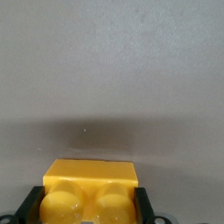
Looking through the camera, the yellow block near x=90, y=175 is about 6.2 inches away.
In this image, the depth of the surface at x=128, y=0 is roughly 6.7 inches.
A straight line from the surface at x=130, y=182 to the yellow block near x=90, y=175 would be 1.1 inches long.
